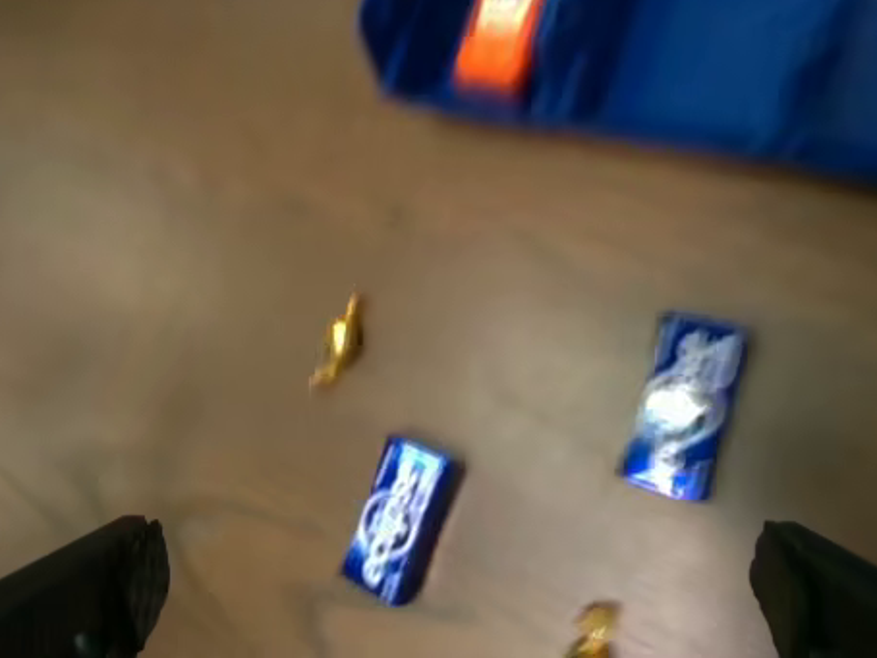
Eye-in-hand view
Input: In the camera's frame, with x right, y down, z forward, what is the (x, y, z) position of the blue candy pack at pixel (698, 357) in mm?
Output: (96, 12, 262)
